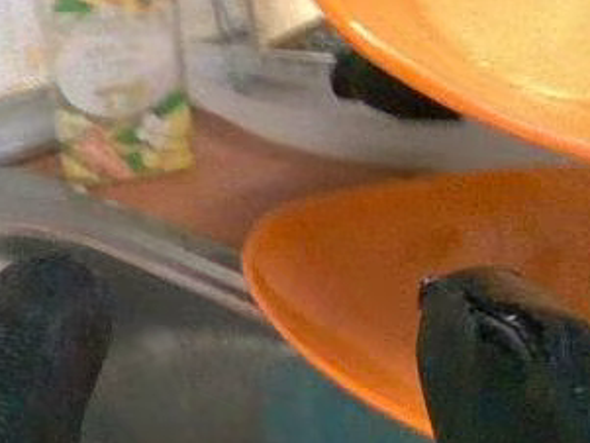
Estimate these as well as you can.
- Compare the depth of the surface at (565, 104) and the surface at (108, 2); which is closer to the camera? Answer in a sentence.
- For the surface at (565, 104) versus the surface at (108, 2), closer to the camera is the surface at (565, 104).
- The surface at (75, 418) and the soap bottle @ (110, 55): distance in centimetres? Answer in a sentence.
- The surface at (75, 418) and the soap bottle @ (110, 55) sit about 35 cm from each other.
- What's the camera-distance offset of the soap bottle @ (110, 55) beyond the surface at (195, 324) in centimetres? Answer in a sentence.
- Taking the surface at (195, 324) as the reference, the soap bottle @ (110, 55) is farther away by 8 cm.
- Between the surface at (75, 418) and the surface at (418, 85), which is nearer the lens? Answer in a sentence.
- Of the surface at (418, 85) and the surface at (75, 418), the camera is closer to the surface at (75, 418).
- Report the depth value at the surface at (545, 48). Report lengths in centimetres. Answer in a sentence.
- Seen from the camera, the surface at (545, 48) lies at a depth of 24 cm.
